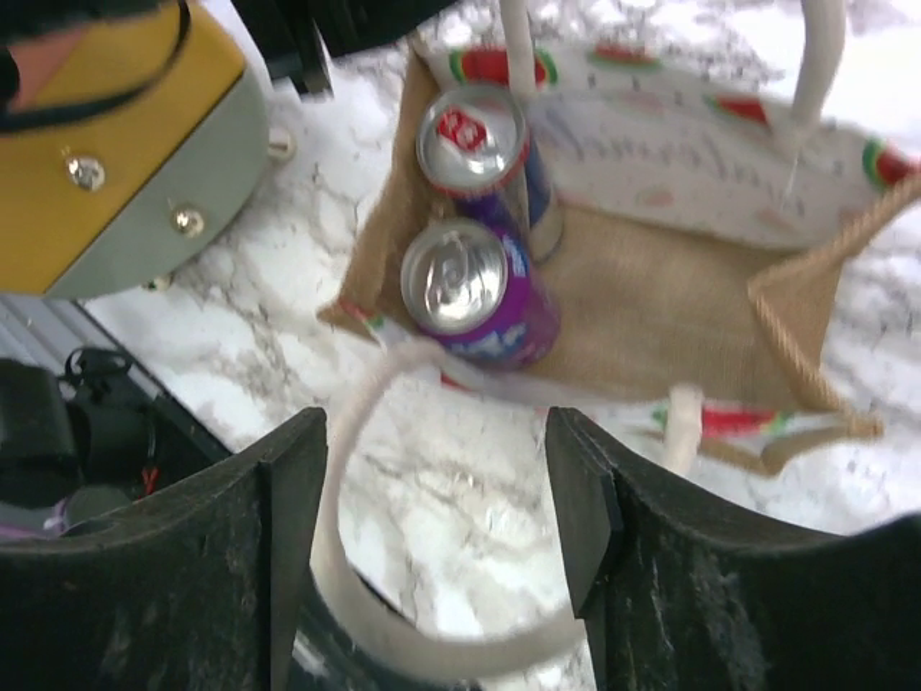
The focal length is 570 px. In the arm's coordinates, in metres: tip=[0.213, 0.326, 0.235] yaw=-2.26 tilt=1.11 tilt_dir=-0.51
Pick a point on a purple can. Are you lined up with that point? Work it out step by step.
Purple can: at (475, 294)
Spot straight below the gripper: (567, 442)
Gap right in the image ≈ -0.021 m
Gap up in the image ≈ 0.065 m
Image right, in the arm's axes = (cos(yaw), sin(yaw)) = (cos(-2.26), sin(-2.26)) = (-0.636, -0.772)
Image up, in the arm's axes = (-sin(yaw), cos(yaw)) = (0.772, -0.636)
Move = gap right × image right + gap up × image up = -0.021 × (-0.636, -0.772) + 0.065 × (0.772, -0.636) = (0.064, -0.025) m
Target = tip + move = (0.213, 0.326) + (0.064, -0.025) = (0.277, 0.301) m
Distance to move = √(0.064² + (-0.025)²) = 0.069 m
Lined up (within 0.02 m)? 0.069 ≥ 0.02, so no
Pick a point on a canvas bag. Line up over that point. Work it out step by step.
Canvas bag: at (711, 303)
Spot straight below the gripper: (567, 442)
Gap right in the image ≈ 0.090 m
Gap up in the image ≈ 0.078 m
Image right, in the arm's axes = (cos(yaw), sin(yaw)) = (cos(-2.26), sin(-2.26)) = (-0.636, -0.772)
Image up, in the arm's axes = (-sin(yaw), cos(yaw)) = (0.772, -0.636)
Move = gap right × image right + gap up × image up = 0.090 × (-0.636, -0.772) + 0.078 × (0.772, -0.636) = (0.003, -0.119) m
Target = tip + move = (0.213, 0.326) + (0.003, -0.119) = (0.216, 0.207) m
Distance to move = √(0.003² + (-0.119)²) = 0.119 m
Lined up before moving (within 0.02 m)? 0.119 ≥ 0.02, so no
